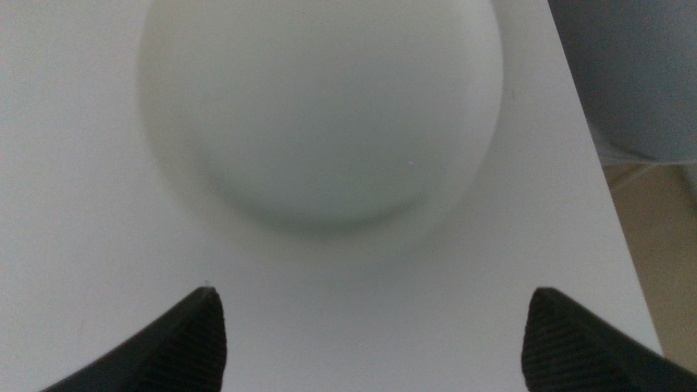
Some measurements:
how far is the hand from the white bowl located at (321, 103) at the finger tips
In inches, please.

6.4 in

